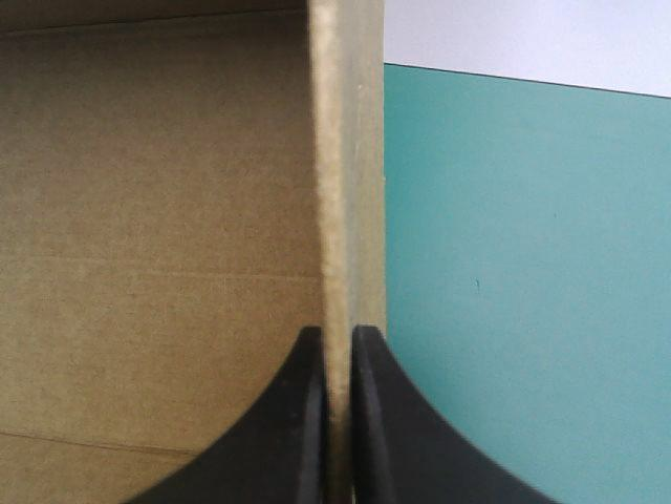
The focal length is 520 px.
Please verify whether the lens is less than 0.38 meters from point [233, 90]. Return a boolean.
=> true
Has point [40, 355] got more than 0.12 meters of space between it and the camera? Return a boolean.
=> true
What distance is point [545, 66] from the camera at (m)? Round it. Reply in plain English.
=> 0.51 meters.
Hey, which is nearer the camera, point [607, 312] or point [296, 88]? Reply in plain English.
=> Looks like point [296, 88].
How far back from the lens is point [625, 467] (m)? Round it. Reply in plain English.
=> Maybe 0.36 meters.
